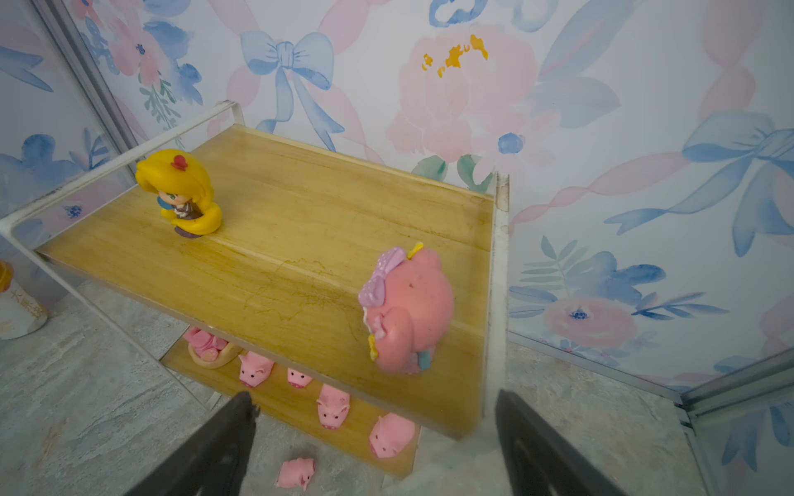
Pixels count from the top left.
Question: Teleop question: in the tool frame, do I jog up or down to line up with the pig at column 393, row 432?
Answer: down

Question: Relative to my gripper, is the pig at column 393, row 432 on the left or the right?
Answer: right

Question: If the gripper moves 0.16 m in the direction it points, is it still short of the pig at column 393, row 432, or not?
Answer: no

